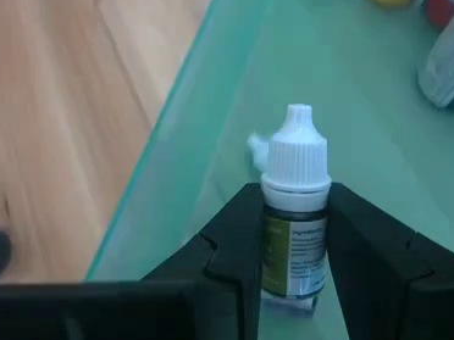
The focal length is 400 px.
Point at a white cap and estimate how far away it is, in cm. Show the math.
Position in the image: (295, 172)
Edges: (296, 105), (296, 191)
Apparent span = 191 - 105 = 86 px
Real span: about 2.2 cm
Distance from the camera = focal length * real span / apparent span = 400 * 2.2 / 86 = 10.2 cm
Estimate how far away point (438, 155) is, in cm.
18.1
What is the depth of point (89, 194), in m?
0.17
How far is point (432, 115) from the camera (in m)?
0.19
